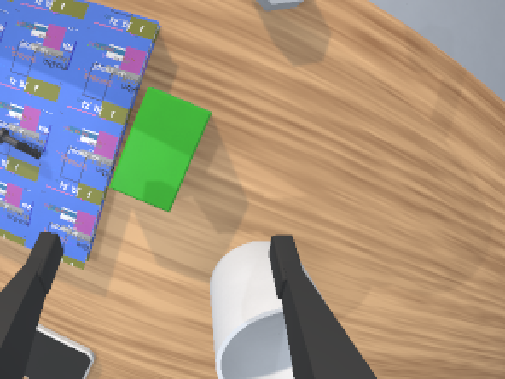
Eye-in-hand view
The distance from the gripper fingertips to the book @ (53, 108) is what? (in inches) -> Around 5.3 inches, I'd say.
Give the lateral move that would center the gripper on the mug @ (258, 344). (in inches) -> Just about 2.4 inches right.
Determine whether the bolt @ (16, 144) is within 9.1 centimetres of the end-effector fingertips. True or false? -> False
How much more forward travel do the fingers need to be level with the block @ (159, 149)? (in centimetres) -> I'd say 7.9 centimetres.
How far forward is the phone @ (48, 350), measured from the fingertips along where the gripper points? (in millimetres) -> Roughly 36 millimetres ahead of the tips.
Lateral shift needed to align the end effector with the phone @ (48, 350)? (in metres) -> About 0.123 metres left.
